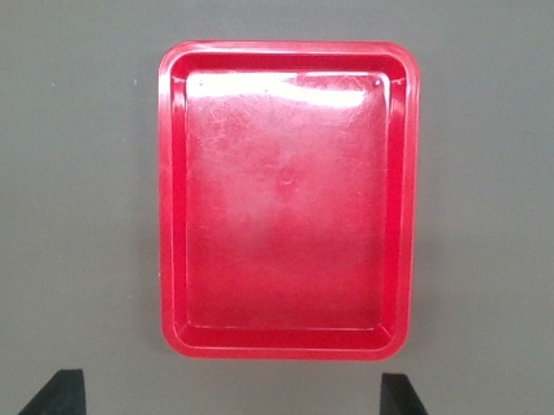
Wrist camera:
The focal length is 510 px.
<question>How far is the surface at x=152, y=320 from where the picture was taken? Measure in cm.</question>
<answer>About 57 centimeters.</answer>
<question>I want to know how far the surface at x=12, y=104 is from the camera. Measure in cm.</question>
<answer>The depth is 54 centimeters.</answer>
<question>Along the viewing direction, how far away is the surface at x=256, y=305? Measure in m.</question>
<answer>It's roughly 0.56 meters from the lens.</answer>
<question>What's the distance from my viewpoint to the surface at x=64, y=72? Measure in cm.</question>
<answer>I'd estimate 54 centimeters.</answer>
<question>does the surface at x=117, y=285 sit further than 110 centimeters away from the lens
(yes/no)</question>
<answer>No.</answer>
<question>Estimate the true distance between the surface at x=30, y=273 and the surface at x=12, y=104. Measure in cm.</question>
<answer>Roughly 19 centimeters in a straight line.</answer>
